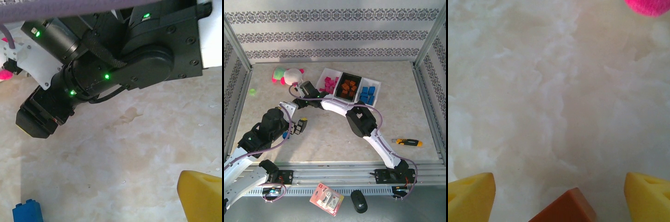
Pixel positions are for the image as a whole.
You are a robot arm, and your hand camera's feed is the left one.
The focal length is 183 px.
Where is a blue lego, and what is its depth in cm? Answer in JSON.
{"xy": [28, 212], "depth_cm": 25.8}
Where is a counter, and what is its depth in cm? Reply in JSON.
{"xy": [135, 152], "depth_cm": 32.0}
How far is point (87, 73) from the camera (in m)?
0.210
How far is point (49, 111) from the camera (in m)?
0.255
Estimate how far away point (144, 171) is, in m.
0.302
